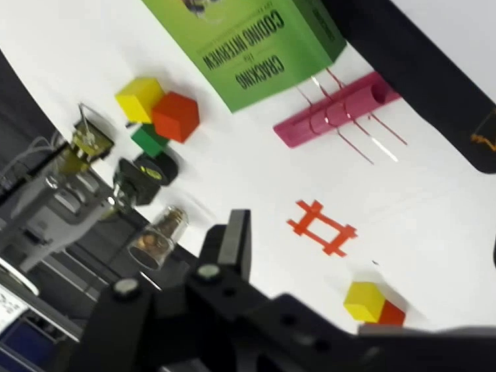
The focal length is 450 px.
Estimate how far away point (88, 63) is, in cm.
75.9
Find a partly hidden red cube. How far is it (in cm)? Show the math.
Position in the image: (174, 110)
Endpoints: (153, 108), (197, 125)
Apparent span = sqrt((197 - 153)^2 + (125 - 108)^2) = 47 px
Physical span: about 7.1 cm
Distance = focal length * physical span / apparent span = 450 * 7.1 / 47 = 68.0 cm
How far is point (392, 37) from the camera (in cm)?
47.0
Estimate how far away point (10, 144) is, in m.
3.162
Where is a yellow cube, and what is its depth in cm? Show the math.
Position in the image: (139, 96)
Endpoints: (124, 112), (162, 89)
Apparent span = sqrt((162 - 124)^2 + (112 - 89)^2) = 44 px
Physical span: about 7.0 cm
Distance = focal length * physical span / apparent span = 450 * 7.0 / 44 = 71.6 cm
